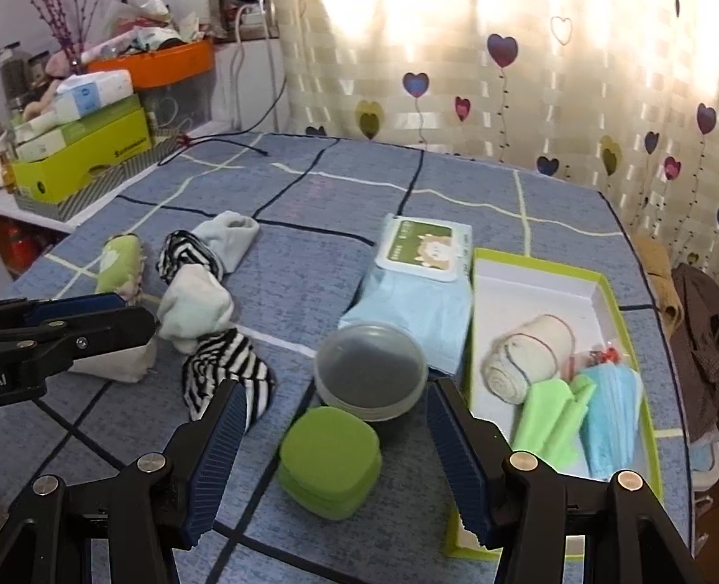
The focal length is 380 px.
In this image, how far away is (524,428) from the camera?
0.24 m

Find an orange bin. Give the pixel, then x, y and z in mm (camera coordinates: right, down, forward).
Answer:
[155, 61], at (-397, -459, 577)

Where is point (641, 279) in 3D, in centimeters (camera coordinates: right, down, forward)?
(34.8, -1.4, 37.7)

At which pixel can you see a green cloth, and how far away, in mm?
[552, 415], 237 mm

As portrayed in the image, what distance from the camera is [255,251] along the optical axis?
0.41m

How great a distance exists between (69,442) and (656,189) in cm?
98.1

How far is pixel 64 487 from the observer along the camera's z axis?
0.187ft

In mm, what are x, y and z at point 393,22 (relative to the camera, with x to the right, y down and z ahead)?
(68, -466, 543)

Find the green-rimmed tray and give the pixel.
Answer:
(533, 258)

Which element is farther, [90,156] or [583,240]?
[90,156]

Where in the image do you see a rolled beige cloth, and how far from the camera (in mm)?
(528, 355), 254 mm

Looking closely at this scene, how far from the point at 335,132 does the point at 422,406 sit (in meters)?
0.59

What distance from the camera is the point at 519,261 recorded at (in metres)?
0.37

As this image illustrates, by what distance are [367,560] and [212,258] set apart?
29.4 centimetres

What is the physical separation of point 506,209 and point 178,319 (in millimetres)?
440

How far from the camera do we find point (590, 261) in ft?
1.36

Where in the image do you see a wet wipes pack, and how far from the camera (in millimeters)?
[418,268], 281 millimeters

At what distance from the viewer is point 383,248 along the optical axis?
305mm

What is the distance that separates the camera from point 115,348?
0.14 metres

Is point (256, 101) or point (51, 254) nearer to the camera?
point (51, 254)

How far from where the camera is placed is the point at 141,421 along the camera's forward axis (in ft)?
0.82

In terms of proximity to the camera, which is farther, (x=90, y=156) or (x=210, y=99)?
(x=210, y=99)

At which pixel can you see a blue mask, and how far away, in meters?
(613, 412), 0.218 meters
